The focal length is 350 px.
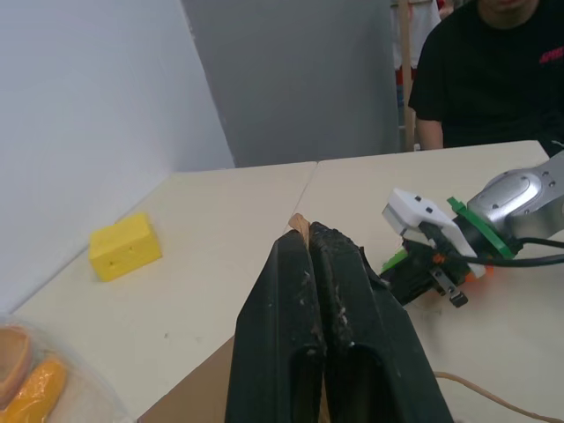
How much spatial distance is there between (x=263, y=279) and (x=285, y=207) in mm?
541

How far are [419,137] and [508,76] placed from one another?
0.844 ft

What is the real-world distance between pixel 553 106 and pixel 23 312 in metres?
1.257

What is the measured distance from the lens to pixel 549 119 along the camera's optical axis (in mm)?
911

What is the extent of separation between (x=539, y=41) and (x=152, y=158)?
0.995 meters

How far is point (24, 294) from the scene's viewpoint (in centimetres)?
57.0

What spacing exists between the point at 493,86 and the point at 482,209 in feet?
2.555

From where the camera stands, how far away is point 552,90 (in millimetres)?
885

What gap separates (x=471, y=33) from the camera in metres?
0.878

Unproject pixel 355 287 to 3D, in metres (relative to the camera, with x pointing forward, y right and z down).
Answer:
(0.065, 0.014, 0.014)

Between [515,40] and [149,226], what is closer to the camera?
[149,226]

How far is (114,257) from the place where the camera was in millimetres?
544

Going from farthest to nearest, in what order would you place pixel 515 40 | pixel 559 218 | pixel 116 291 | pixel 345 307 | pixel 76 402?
pixel 515 40 → pixel 116 291 → pixel 76 402 → pixel 559 218 → pixel 345 307

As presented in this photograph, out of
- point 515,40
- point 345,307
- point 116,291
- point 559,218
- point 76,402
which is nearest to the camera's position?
point 345,307

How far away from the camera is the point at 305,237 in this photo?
87 millimetres

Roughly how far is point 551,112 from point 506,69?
0.173 m

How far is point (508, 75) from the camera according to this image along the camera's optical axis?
882mm

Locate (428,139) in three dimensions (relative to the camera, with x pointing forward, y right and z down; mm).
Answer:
(991, 423, -212)

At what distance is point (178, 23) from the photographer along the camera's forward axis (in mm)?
880

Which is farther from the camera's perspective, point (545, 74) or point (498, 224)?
point (545, 74)

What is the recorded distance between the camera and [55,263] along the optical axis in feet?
2.016

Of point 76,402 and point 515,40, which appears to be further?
point 515,40

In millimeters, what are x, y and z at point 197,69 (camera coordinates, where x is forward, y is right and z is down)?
(954, -229, -399)
